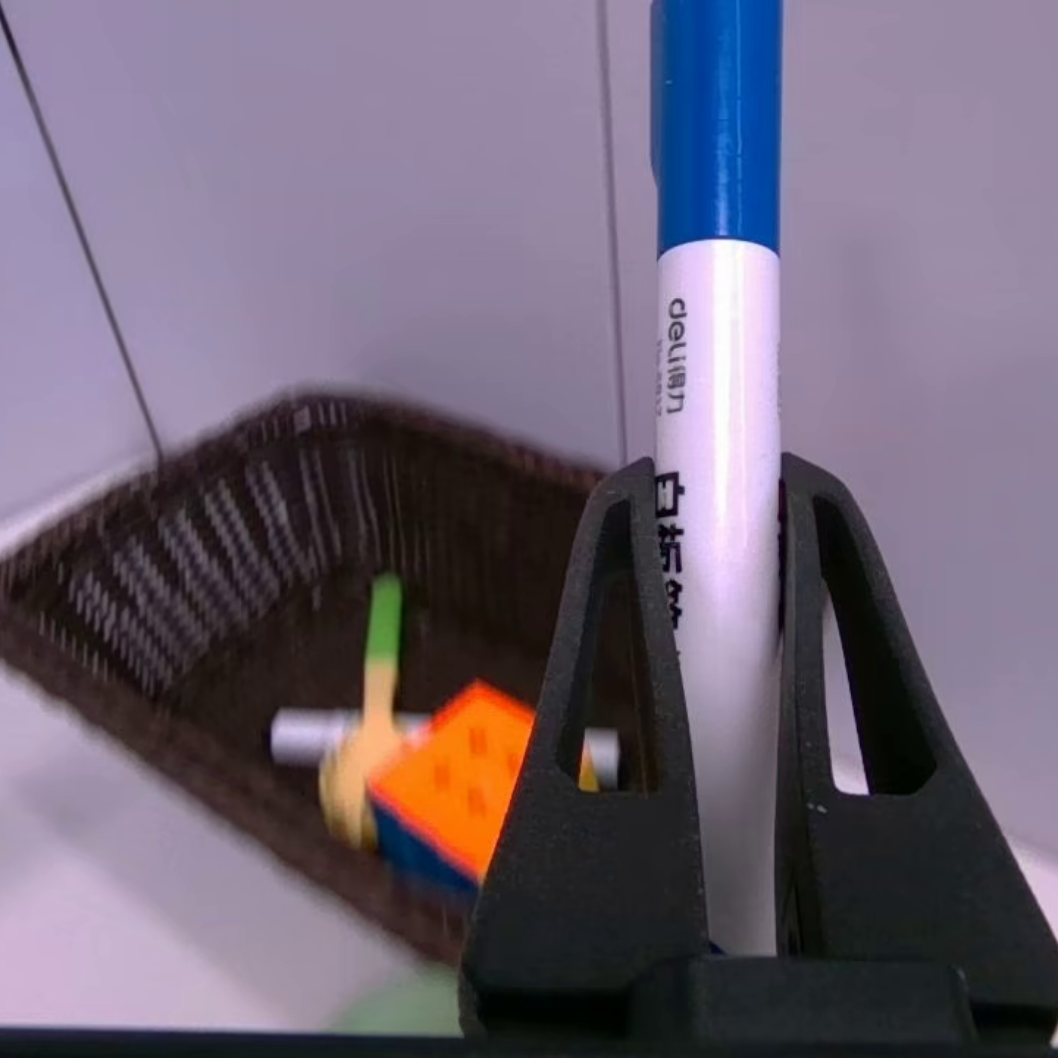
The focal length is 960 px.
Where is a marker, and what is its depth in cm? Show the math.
Pixel: (725, 607)
Edge pixels: (657, 476), (778, 476)
Size in the image = 778 − 657 = 121 px
Physical size ≈ 1.5 cm
Distance = focal length × physical size / size in the image = 960 × 1.5 / 121 = 11.9 cm
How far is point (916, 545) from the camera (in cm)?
33.1
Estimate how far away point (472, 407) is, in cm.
44.3
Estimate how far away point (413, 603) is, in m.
0.493
